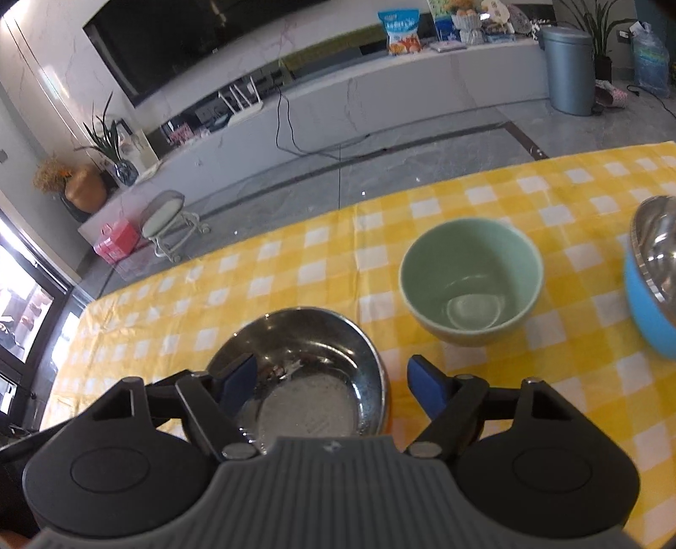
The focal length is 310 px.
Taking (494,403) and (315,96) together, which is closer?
(494,403)

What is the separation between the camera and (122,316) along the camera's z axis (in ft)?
1.441

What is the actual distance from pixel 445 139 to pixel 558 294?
114.5cm

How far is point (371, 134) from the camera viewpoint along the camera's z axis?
1.379 meters

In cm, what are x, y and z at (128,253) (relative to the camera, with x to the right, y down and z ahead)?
(-130.6, -19.5, 171.6)

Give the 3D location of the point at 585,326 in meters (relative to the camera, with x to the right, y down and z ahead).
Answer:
(0.188, 0.031, 0.178)

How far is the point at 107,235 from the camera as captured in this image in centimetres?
165.7

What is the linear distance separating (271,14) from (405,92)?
742 millimetres

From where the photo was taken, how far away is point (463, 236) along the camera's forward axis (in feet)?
0.721

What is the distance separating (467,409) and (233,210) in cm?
147.9

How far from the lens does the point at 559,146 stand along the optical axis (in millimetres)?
876

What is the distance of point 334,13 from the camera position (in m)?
1.107

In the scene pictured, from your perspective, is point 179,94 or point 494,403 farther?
point 179,94

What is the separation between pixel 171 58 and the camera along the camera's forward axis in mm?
1157

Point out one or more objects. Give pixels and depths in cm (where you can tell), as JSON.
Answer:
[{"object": "pale green bowl", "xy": [469, 278], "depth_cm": 22.6}, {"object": "blue steel-lined bowl", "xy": [654, 295]}, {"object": "yellow checked tablecloth", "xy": [320, 270], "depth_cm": 32.1}, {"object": "orange bowl", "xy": [304, 380]}]

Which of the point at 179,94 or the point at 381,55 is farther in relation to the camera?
the point at 179,94

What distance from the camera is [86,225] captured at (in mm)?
1805

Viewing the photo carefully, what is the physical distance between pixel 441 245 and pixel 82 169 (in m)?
2.403
